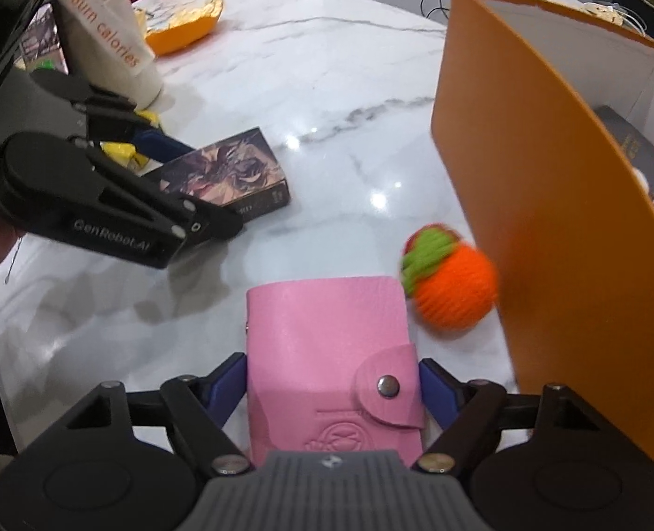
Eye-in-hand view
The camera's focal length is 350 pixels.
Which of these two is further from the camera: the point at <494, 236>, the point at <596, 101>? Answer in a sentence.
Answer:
From the camera's viewpoint, the farther of the point at <494, 236> and the point at <596, 101> is the point at <596, 101>.
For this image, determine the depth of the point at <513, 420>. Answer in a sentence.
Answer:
Measured from the camera, the point at <513, 420> is 80 mm away.
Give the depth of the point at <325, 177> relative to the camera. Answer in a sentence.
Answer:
From the lens, the point at <325, 177> is about 226 mm away.
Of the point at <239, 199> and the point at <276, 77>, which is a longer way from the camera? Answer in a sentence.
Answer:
Of the pair the point at <239, 199> and the point at <276, 77>, the one farther out is the point at <276, 77>.
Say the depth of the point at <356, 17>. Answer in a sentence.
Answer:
Along the camera's viewing axis, the point at <356, 17> is 347 mm out.
